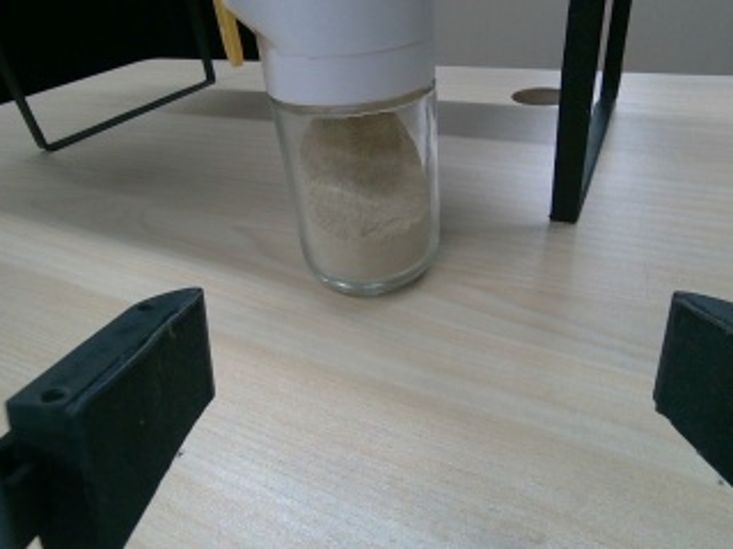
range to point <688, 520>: 13 centimeters.
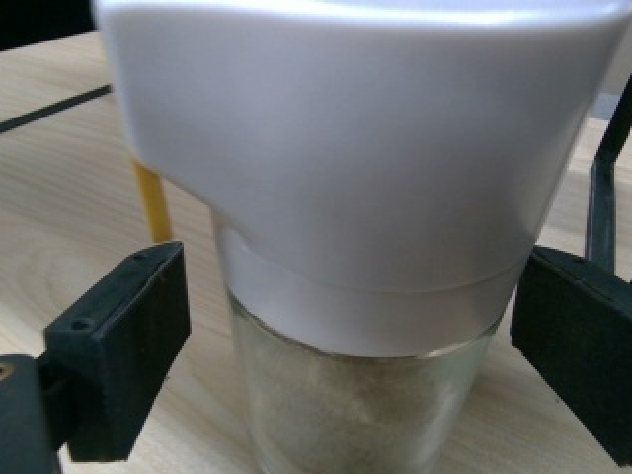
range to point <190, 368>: 17 centimeters.
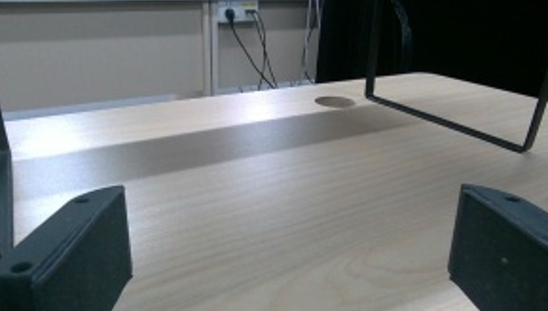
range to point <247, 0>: 143 centimeters.
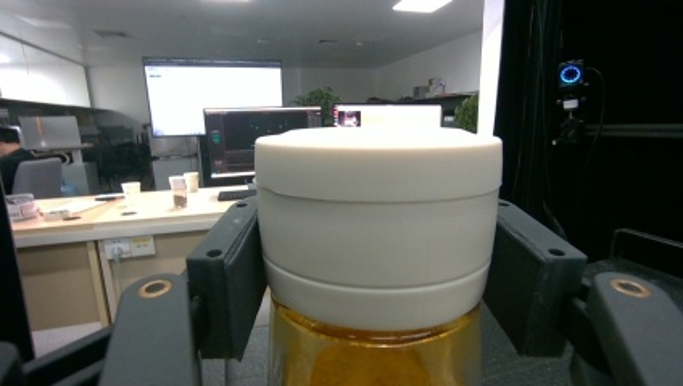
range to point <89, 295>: 126 centimeters.
